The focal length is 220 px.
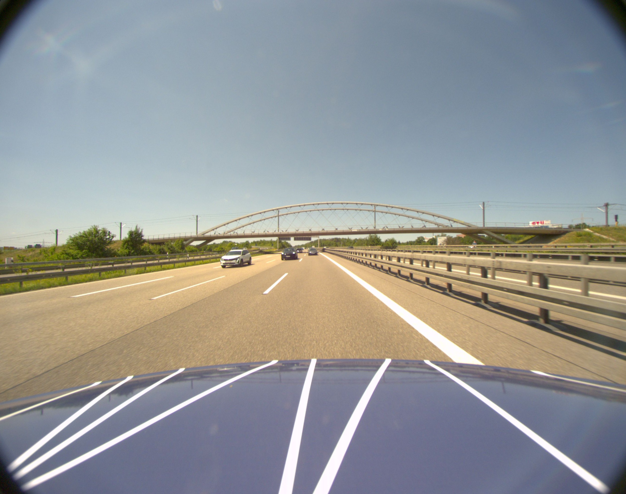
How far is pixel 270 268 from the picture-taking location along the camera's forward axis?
18726mm

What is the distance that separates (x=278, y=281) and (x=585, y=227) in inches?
3279

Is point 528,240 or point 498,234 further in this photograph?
point 528,240

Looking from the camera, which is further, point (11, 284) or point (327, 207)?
point (327, 207)

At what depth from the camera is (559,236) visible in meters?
56.3

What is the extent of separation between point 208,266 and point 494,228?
6525 centimetres

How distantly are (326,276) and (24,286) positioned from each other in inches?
621

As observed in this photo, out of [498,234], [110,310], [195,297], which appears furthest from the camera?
[498,234]

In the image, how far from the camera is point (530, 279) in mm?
3847

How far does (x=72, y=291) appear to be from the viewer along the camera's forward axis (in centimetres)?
1050

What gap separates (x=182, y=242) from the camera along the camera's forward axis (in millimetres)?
56917

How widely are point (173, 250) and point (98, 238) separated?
64.0ft

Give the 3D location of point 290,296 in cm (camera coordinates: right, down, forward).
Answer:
(-82, 161, 756)

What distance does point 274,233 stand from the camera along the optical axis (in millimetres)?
64572

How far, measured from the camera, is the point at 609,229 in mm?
53329

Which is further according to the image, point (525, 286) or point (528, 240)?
point (528, 240)

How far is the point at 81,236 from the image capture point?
33.6 meters

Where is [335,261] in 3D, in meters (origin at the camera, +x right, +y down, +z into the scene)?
(2.28, 1.27, 23.88)

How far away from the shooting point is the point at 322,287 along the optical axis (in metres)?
8.92

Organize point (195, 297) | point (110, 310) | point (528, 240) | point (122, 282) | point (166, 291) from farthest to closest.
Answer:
1. point (528, 240)
2. point (122, 282)
3. point (166, 291)
4. point (195, 297)
5. point (110, 310)

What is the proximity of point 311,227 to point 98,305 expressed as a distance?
5639 cm

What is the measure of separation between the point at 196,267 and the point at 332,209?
2145 inches

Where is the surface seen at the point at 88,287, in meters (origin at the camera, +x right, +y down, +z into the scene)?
(-12.17, 2.05, 11.85)
